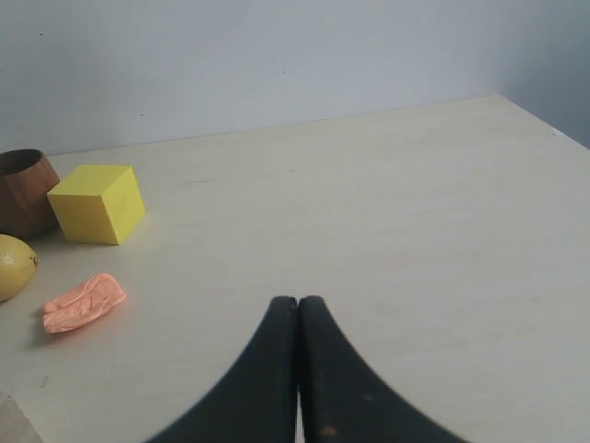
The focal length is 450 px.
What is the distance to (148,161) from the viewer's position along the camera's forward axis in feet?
1.995

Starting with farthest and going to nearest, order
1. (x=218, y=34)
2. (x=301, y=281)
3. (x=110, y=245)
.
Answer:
(x=218, y=34)
(x=110, y=245)
(x=301, y=281)

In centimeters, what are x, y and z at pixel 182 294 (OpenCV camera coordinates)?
(-9.4, 7.8, 38.7)

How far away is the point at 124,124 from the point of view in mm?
658

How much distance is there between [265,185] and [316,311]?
425 mm

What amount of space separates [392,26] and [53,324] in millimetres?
533

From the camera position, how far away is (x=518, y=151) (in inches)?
21.46

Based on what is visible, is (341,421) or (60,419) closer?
(341,421)

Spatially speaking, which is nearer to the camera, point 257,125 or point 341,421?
point 341,421

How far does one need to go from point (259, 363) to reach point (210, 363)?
0.263m

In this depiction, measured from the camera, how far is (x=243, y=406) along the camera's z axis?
6.9 cm

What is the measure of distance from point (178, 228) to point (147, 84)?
26.3 cm

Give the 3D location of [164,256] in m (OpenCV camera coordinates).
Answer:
(-0.122, 0.050, 0.431)

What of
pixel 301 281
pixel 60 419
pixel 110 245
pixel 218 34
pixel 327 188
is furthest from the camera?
pixel 218 34

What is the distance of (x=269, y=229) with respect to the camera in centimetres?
45.4

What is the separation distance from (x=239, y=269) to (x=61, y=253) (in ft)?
0.595

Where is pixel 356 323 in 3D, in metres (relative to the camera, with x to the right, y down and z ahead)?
(0.047, 0.091, 0.344)

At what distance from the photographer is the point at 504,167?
20.36 inches

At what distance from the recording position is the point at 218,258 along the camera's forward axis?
0.422 m

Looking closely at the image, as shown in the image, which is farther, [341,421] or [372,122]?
[372,122]

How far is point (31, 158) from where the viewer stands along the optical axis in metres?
0.483

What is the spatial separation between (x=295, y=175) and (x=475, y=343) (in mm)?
284

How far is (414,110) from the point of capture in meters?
0.674
